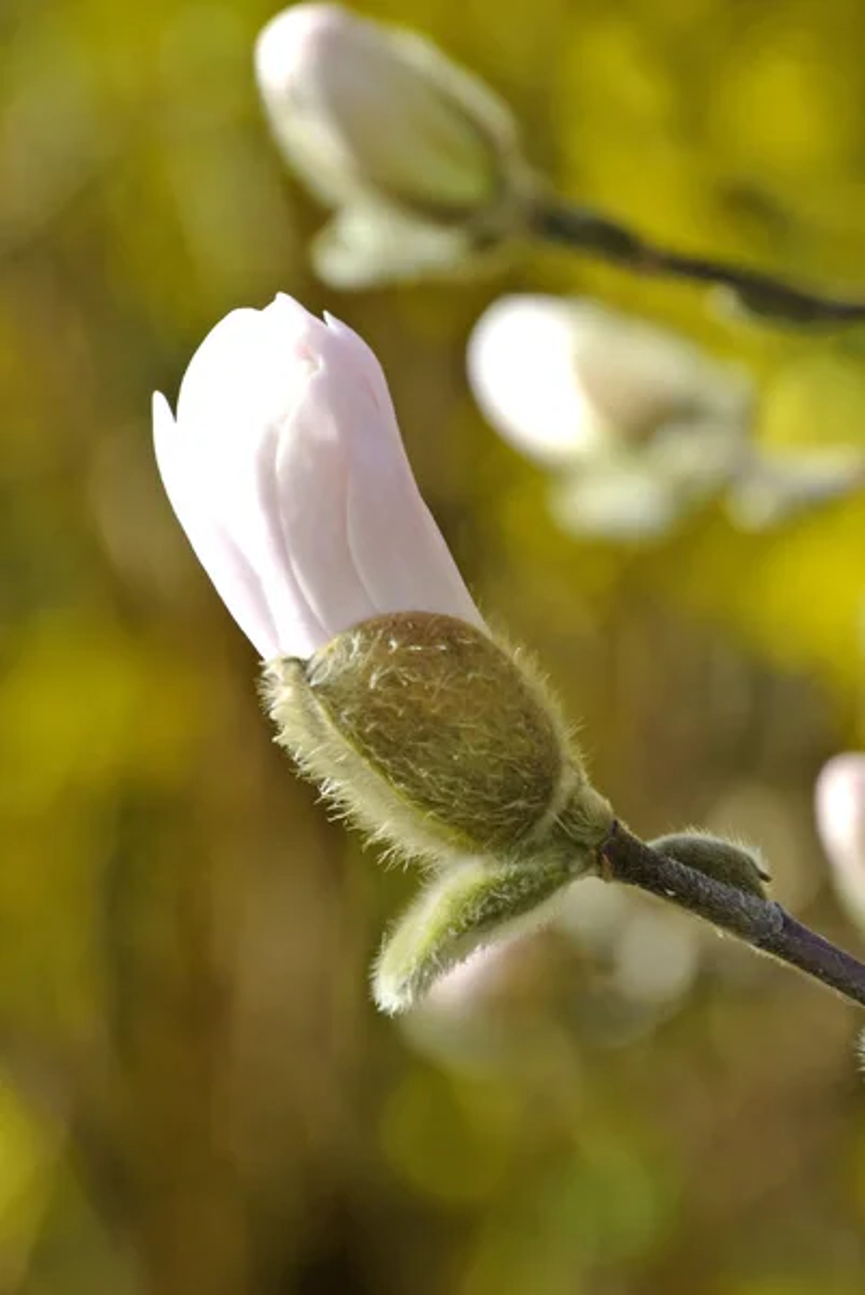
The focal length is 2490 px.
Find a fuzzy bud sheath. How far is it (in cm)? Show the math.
Position in the image: (445, 778)
Endpoints: (363, 622), (523, 924)
Size in the image = √((523 - 363)² + (924 - 622)²) = 342 px
Real size ≈ 2.0 cm
Depth = focal length × real size / size in the image = 2490 × 2.0 / 342 = 14.6 cm
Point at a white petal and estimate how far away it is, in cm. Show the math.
Position in the image: (210, 534)
Endpoints: (154, 396), (270, 657)
Size in the image = √((270 - 154)² + (657 - 396)²) = 286 px
Real size ≈ 1.7 cm
Depth = focal length × real size / size in the image = 2490 × 1.7 / 286 = 14.8 cm
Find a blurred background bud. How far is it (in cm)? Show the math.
Position in the image: (596, 380)
Endpoints: (469, 359), (749, 409)
Size in the image = √((749 - 469)² + (409 - 359)²) = 284 px
Real size ≈ 2.9 cm
Depth = focal length × real size / size in the image = 2490 × 2.9 / 284 = 25.4 cm
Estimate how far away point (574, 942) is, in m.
0.261
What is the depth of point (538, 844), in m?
0.144
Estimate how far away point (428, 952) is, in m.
0.140
